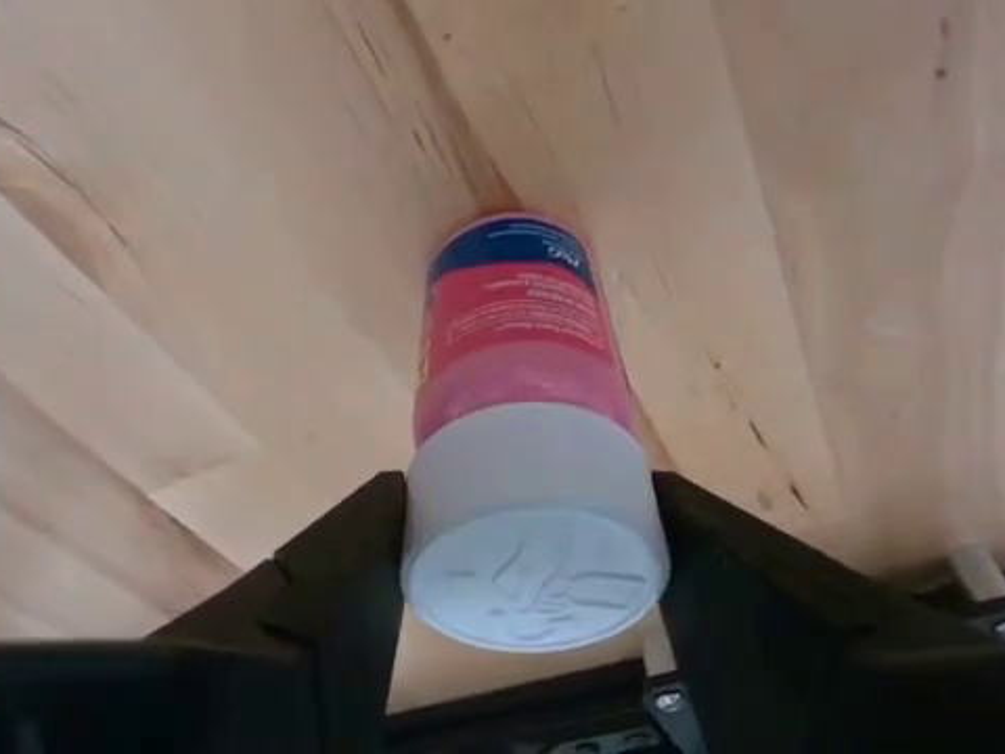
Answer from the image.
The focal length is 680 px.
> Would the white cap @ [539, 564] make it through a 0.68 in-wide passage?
nope
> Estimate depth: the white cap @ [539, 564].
about 0.087 m
